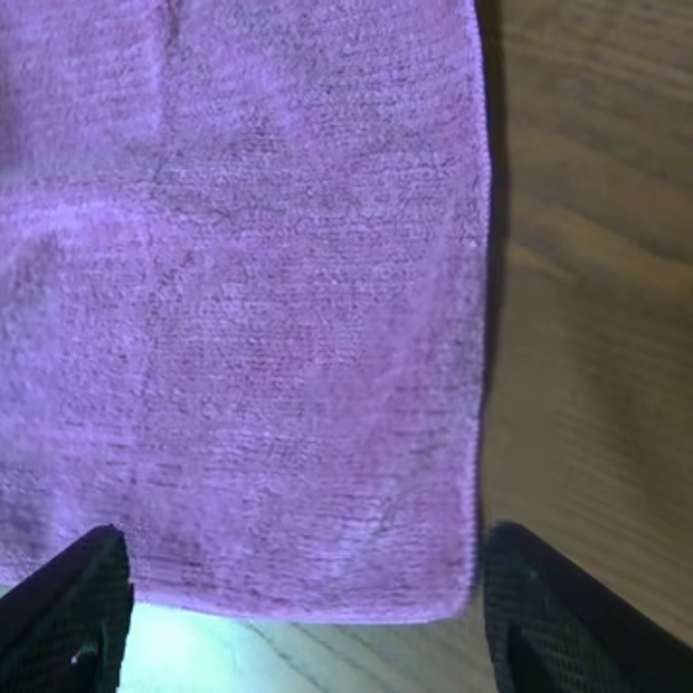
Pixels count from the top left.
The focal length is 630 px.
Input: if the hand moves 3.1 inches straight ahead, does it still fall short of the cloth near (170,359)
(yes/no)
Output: Yes.
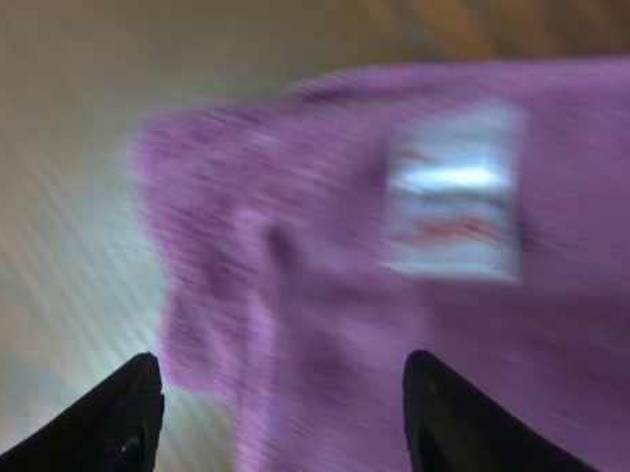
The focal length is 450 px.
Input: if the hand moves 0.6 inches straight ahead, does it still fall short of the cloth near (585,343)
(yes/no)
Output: Yes.
